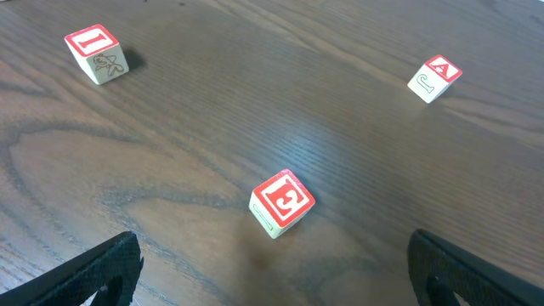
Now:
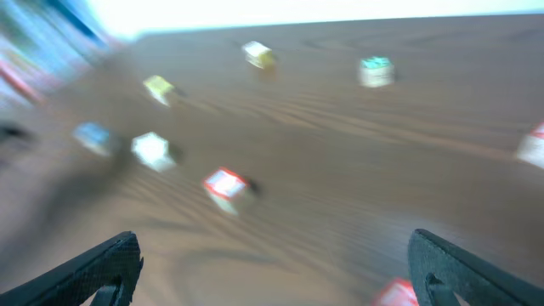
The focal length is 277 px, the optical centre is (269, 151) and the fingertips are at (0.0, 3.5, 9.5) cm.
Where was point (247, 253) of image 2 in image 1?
[110, 130]
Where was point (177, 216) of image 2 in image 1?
[19, 76]
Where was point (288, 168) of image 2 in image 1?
[183, 48]
